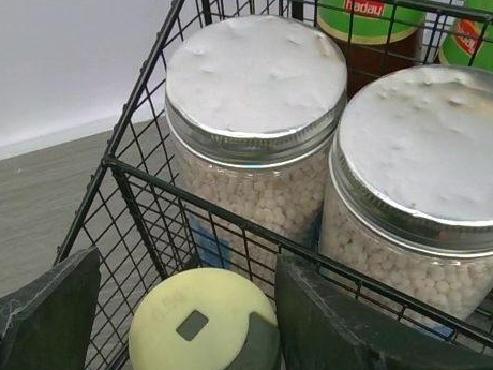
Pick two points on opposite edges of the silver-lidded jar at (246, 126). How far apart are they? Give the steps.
True size ≈ 6.7 cm
Opposite edges: (228, 208), (271, 16)
Size in pixels = √((271 − 228)² + (208 − 16)²) = 197 px
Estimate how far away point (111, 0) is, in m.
0.366
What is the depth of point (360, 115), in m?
0.129
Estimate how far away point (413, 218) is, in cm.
11.1
